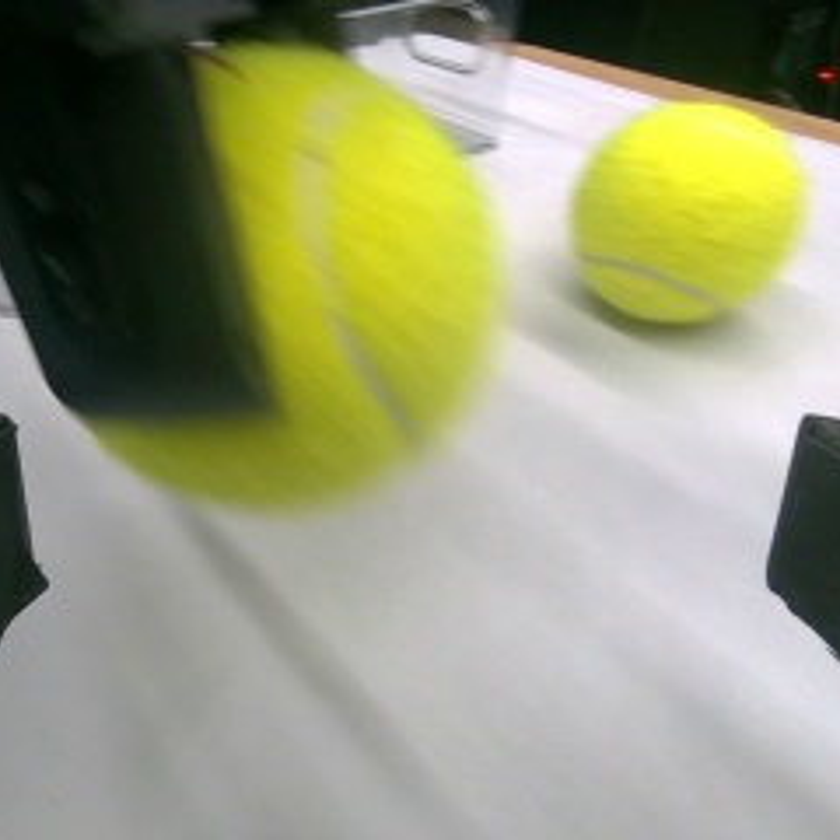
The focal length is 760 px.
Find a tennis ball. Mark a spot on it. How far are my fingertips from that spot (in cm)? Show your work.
Where the fingertips would meet: pixel (394, 478), depth ≈ 11.2 cm
Tennis ball: pixel (687, 194), depth ≈ 20.7 cm
Ahead = object depth − fingertip depth = 20.7 − 11.2 = 9.5 cm
Right of the fingertips ≈ 8.8 cm
Down from the fingertips ≈ -7.1 cm
Total distance = √(ahead² + right² + down²) = √(9.5² + 8.8² + (-7.1)²) = 14.8 cm
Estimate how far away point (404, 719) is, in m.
0.145
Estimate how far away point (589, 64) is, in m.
0.482
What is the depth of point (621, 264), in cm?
22.5
